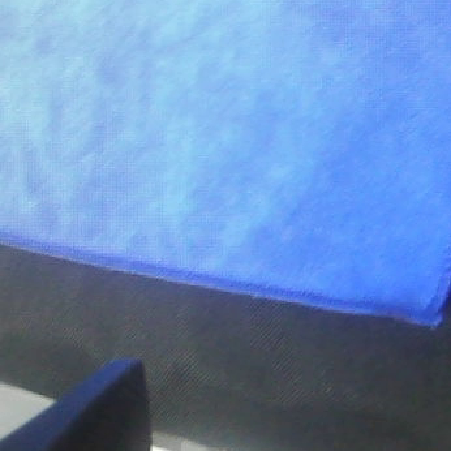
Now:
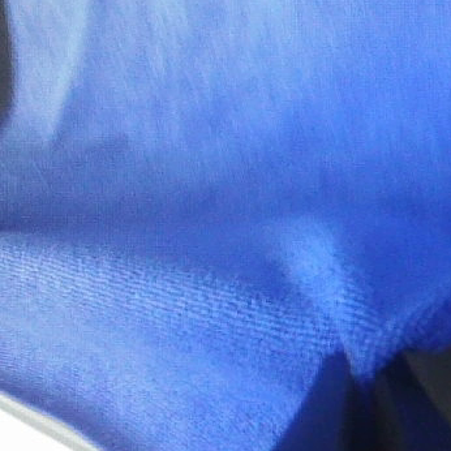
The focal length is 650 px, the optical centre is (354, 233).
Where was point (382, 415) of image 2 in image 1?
on the gripper
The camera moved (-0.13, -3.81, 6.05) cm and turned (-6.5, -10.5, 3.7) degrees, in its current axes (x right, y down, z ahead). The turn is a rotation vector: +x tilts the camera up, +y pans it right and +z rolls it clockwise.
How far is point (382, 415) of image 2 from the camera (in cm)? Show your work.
In image 1: it moves with the camera, so can't triangulate
Depth by eye ≈ 9.4 cm
